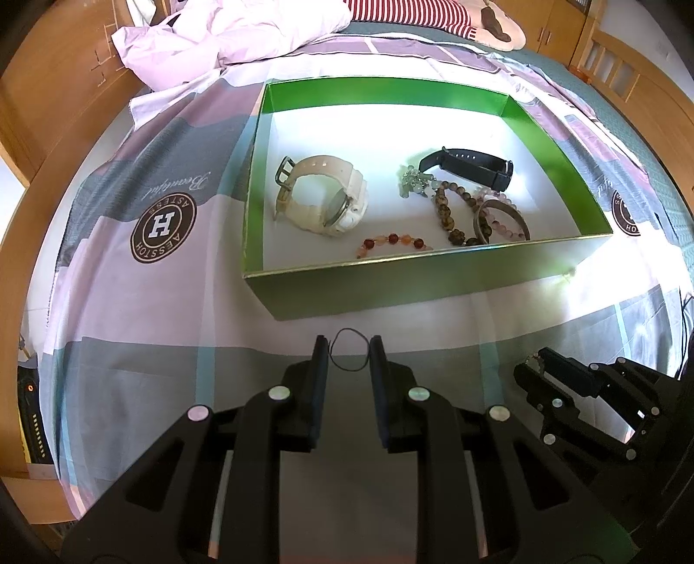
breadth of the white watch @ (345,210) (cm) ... 6.4
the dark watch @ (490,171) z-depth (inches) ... 8.5
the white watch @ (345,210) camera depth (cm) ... 17.6
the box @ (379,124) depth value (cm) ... 25.8
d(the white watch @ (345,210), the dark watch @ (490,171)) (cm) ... 15.5
